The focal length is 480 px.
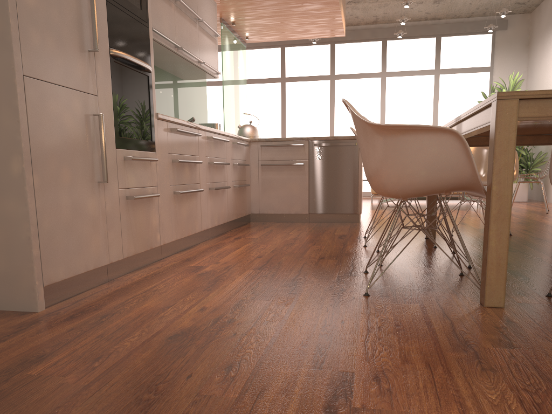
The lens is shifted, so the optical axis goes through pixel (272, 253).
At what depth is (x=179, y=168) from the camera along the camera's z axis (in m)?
3.23

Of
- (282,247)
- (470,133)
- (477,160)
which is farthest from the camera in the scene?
(477,160)

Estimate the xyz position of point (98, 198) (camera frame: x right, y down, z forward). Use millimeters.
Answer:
(-831, -261, 2277)

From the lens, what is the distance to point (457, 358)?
4.47ft

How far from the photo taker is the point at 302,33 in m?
7.24

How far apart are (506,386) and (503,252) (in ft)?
2.57

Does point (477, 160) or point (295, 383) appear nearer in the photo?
point (295, 383)

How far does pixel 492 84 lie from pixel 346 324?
9.16m

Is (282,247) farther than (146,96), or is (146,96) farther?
(282,247)

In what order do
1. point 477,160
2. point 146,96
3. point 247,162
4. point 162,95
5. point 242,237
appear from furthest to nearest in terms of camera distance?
1. point 247,162
2. point 162,95
3. point 477,160
4. point 242,237
5. point 146,96

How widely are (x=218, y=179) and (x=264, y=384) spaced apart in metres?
3.04

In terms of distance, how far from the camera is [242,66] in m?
7.54

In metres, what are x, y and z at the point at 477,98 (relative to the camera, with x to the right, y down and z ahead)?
(3.99, -3.01, 9.24)

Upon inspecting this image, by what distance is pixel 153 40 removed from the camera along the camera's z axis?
3607mm

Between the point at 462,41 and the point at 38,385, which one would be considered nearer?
the point at 38,385

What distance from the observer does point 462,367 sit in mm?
1296

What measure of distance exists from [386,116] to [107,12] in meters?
8.10

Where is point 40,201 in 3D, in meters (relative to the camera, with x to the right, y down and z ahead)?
(-0.91, -0.20, 1.87)

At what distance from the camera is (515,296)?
2.02 metres

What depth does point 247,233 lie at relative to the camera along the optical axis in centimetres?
425

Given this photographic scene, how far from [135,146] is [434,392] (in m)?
2.08

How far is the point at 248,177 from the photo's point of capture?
5105 mm

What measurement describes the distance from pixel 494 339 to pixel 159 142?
7.22 ft
